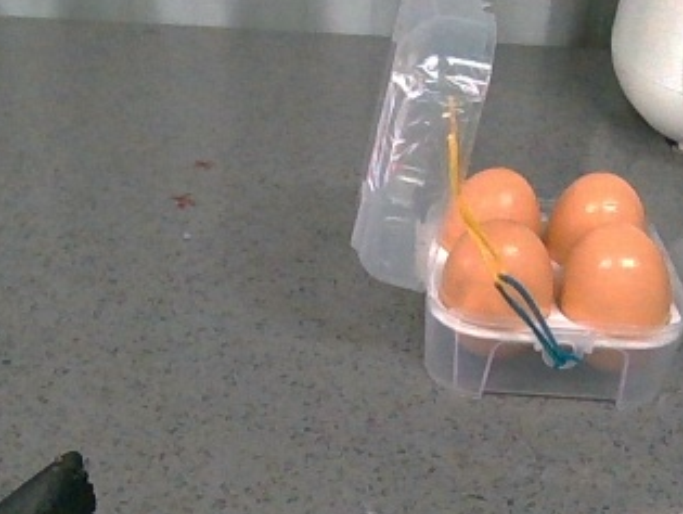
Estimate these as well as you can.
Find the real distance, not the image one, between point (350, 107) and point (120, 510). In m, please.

0.389

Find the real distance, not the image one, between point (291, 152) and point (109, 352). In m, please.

0.220

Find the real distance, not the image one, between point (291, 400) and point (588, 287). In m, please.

0.118

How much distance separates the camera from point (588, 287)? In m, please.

0.312

